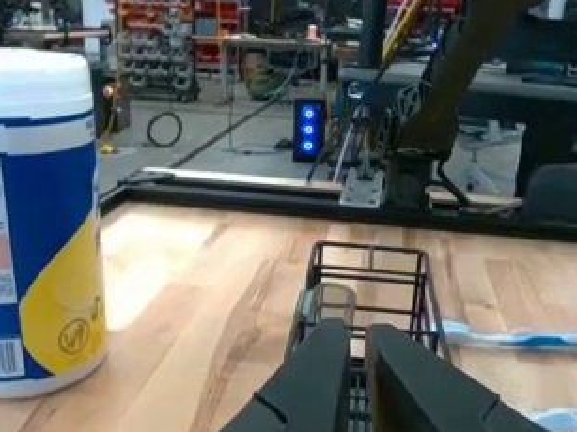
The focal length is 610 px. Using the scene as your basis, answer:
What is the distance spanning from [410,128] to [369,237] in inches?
5.33

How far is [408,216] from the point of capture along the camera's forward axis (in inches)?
30.10

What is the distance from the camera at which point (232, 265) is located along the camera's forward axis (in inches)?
24.66

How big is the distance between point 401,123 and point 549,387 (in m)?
0.373

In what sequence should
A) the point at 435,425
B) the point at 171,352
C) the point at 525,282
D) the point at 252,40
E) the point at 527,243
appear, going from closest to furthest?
the point at 435,425 < the point at 171,352 < the point at 525,282 < the point at 527,243 < the point at 252,40

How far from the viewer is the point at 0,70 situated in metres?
0.343

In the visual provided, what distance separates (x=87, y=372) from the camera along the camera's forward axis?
421mm

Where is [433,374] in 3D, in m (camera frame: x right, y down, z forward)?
(0.020, 0.021, 0.081)

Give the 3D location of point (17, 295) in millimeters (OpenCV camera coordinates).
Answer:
(-167, 50, 378)

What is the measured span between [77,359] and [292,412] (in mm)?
378

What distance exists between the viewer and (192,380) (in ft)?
1.412

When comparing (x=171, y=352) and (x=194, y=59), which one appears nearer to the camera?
(x=171, y=352)

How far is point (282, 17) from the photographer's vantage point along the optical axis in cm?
461.9

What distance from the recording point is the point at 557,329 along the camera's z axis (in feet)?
1.716

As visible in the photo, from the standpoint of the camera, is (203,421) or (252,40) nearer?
(203,421)

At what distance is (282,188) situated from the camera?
843 mm

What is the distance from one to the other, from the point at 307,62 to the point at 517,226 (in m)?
4.086

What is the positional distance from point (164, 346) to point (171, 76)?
14.749ft

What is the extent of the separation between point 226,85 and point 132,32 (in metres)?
0.797

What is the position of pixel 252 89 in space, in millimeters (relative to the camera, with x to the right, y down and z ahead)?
(-274, -984, 4797)

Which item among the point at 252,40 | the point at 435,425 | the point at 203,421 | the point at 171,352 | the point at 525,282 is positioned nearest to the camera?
the point at 435,425

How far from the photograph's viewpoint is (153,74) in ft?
15.546

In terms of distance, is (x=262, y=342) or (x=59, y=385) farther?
(x=262, y=342)
